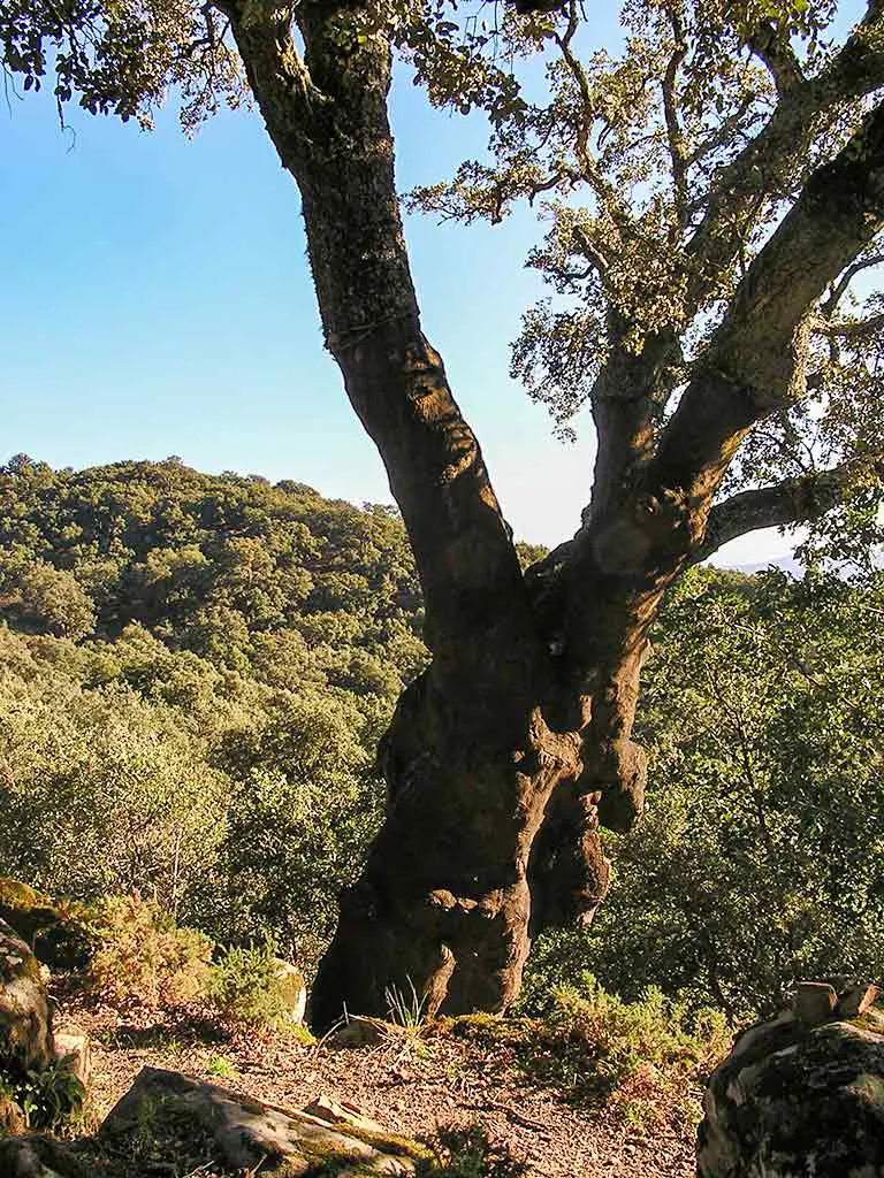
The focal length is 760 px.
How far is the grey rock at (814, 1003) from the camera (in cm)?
212.5
